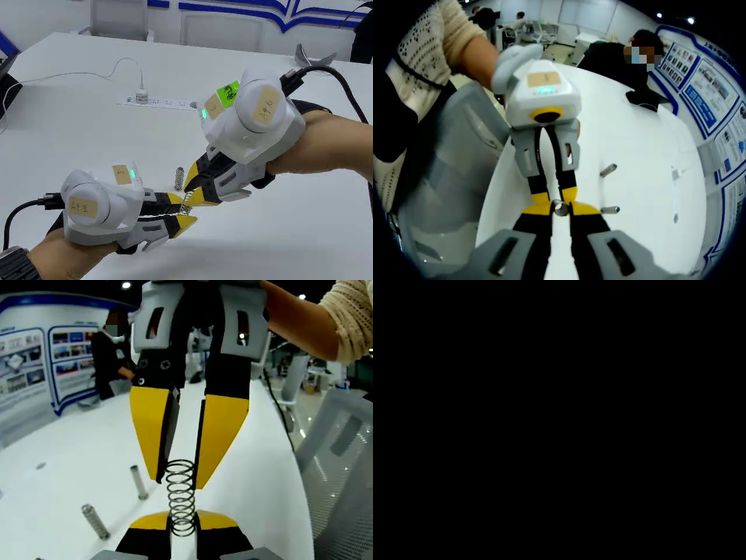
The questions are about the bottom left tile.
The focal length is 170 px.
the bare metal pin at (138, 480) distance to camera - 21.5cm
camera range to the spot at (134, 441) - 42.4cm
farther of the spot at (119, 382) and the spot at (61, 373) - The spot at (61, 373)
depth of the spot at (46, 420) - 79.7cm
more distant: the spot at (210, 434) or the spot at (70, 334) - The spot at (70, 334)
